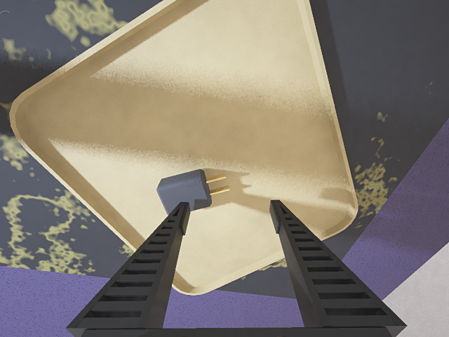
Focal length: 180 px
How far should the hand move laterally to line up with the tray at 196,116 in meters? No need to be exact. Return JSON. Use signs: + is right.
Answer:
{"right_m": -0.03}
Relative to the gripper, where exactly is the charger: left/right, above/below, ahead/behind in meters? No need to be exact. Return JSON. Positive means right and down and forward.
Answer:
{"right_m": -0.03, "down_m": -0.01, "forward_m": 0.01}
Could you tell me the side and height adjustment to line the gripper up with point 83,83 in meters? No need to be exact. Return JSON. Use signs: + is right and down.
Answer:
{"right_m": -0.11, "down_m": -0.09}
